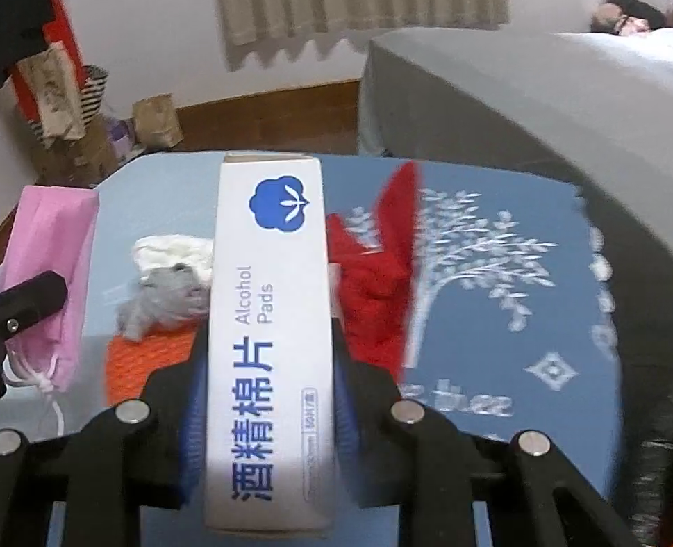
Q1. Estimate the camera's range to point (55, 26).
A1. 0.960 meters

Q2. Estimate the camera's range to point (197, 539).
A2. 0.176 meters

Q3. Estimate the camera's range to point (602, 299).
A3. 0.298 meters

